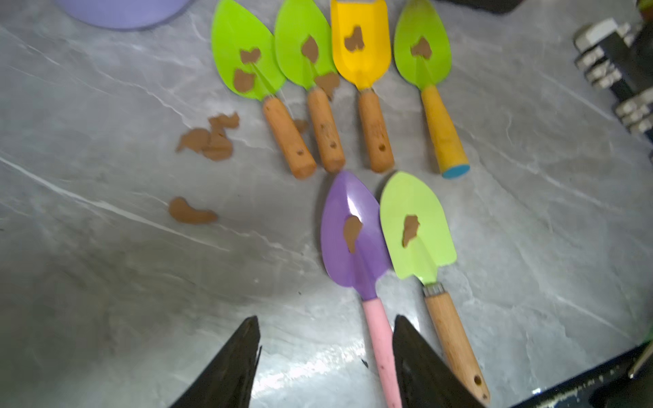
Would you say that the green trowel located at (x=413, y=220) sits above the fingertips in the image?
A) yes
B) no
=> A
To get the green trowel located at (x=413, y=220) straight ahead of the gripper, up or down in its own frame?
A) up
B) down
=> B
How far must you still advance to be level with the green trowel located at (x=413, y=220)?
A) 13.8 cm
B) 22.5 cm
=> A
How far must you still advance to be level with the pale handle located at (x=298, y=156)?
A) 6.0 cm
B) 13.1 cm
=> B
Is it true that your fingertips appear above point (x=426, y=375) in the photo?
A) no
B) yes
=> B
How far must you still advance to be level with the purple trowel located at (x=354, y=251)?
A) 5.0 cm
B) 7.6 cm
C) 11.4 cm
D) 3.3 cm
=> C
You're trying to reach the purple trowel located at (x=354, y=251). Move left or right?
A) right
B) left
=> A
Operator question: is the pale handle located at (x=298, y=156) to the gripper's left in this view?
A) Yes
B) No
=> A
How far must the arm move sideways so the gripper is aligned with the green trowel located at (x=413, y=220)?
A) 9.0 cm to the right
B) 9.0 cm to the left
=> A
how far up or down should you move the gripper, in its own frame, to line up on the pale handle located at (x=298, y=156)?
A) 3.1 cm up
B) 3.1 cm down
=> A
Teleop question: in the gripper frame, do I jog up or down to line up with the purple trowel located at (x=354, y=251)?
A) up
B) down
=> B
